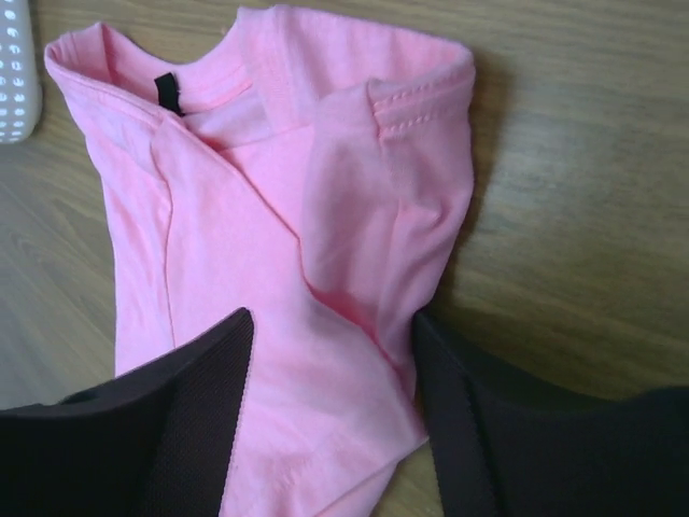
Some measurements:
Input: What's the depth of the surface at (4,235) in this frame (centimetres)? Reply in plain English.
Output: The distance from the camera to the surface at (4,235) is 48.0 centimetres.
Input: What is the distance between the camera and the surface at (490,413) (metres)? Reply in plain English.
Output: The surface at (490,413) has a depth from the camera of 0.067 metres.
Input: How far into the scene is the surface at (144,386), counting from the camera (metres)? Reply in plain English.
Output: The camera is separated from the surface at (144,386) by 0.082 metres.
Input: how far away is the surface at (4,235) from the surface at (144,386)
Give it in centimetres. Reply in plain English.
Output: The surface at (144,386) and the surface at (4,235) sit about 53.4 centimetres from each other.
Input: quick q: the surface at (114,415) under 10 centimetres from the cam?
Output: Yes
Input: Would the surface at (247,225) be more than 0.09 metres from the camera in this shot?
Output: Yes
